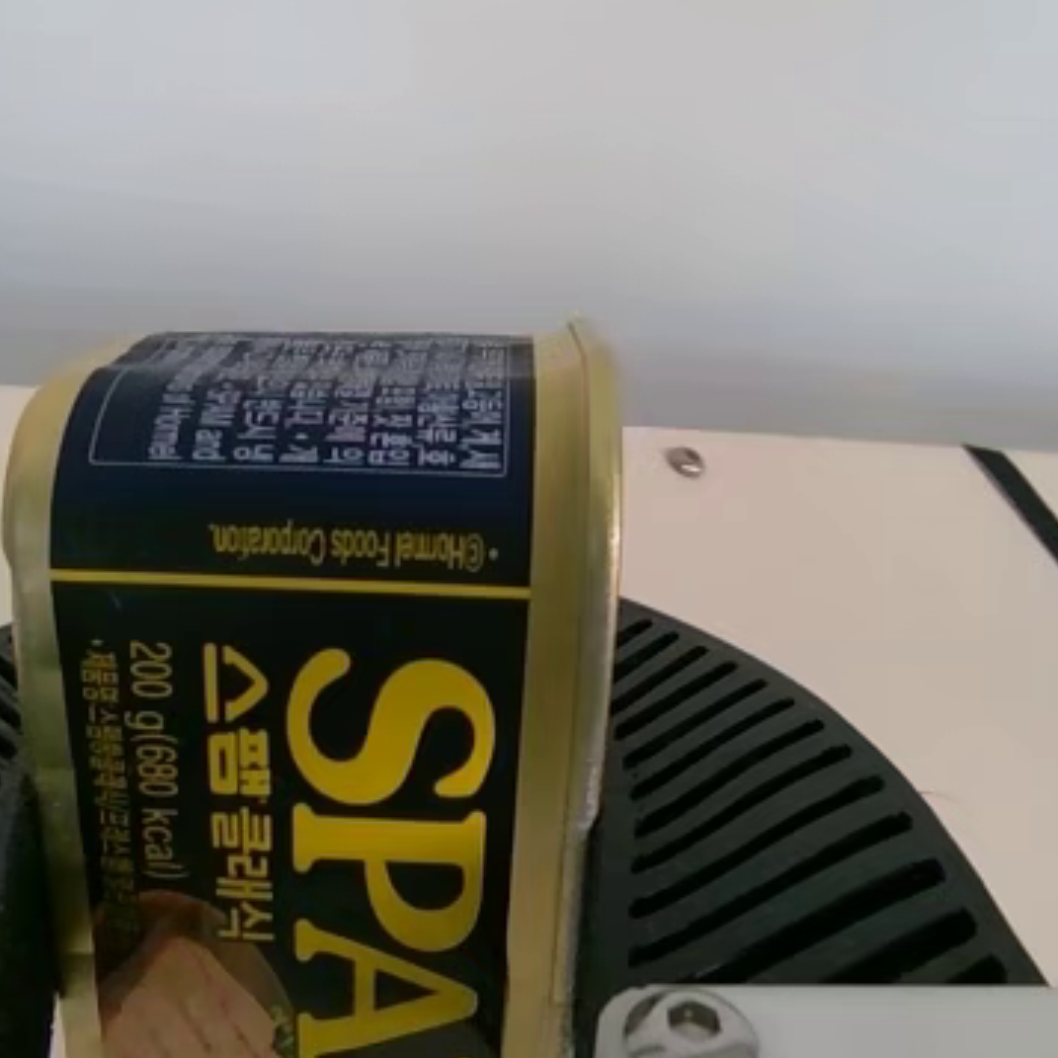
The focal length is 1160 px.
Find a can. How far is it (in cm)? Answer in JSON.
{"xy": [312, 558], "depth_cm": 8.8}
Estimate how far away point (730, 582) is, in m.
0.359
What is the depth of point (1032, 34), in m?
0.365
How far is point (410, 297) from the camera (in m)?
0.376
